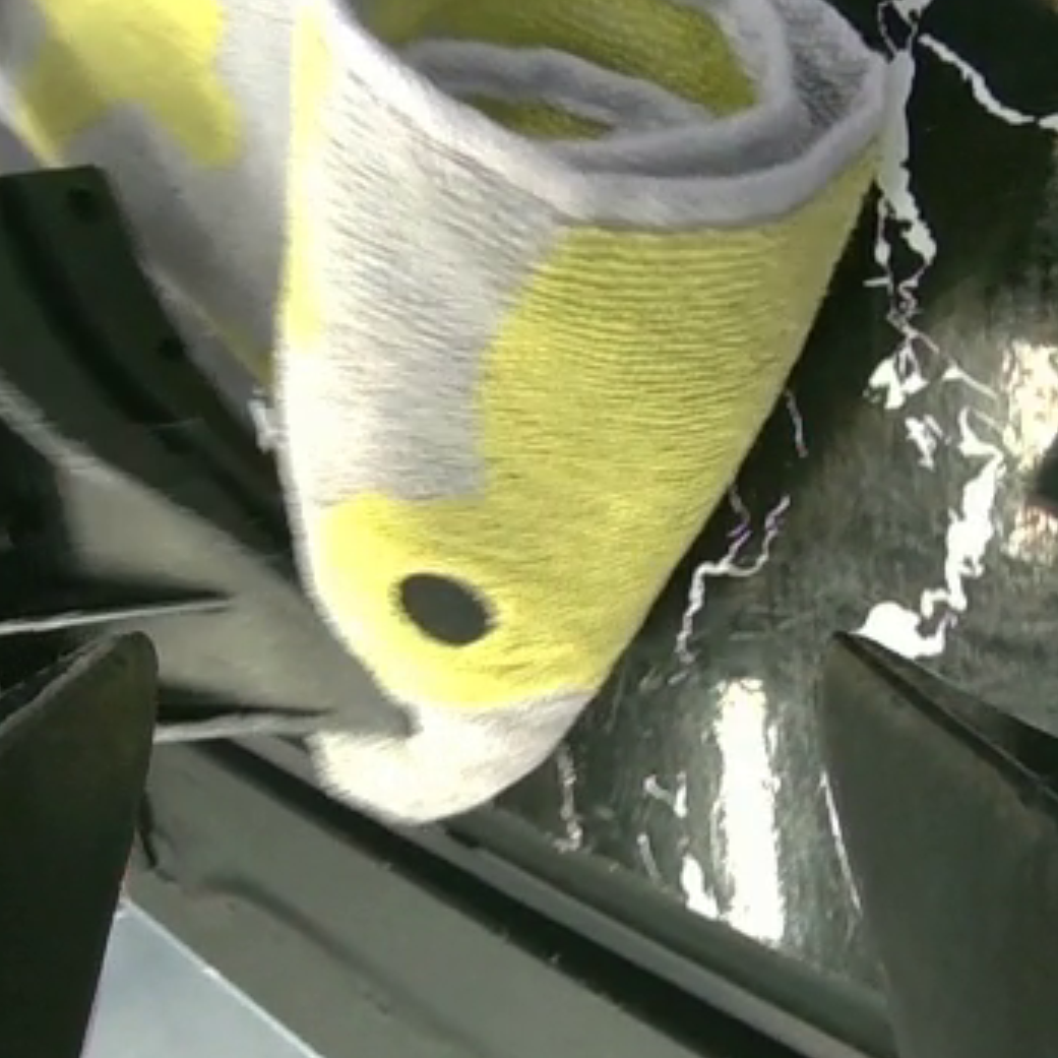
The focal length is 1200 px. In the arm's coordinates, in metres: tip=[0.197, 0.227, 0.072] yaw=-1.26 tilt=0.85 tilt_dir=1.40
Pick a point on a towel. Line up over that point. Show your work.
Towel: pixel (480, 144)
Spot straight below the gripper: (560, 615)
Error right in the picture ≈ 0.001 m
Error up in the picture ≈ 0.064 m
Picture right, in the arm's axes = (cos(yaw), sin(yaw)) = (cos(-1.26), sin(-1.26)) = (0.306, -0.952)
Picture up, in the arm's axes = (-sin(yaw), cos(yaw)) = (0.952, 0.306)
Move = error right × picture right + error up × picture up = 0.001 × (0.306, -0.952) + 0.064 × (0.952, 0.306) = (0.061, 0.019) m
Target = tip + move = (0.197, 0.227) + (0.061, 0.019) = (0.258, 0.246) m
Distance to move = √(0.061² + 0.019²) = 0.064 m
Lined up to begin with (within 0.02 m)? 0.064 ≥ 0.02, so no
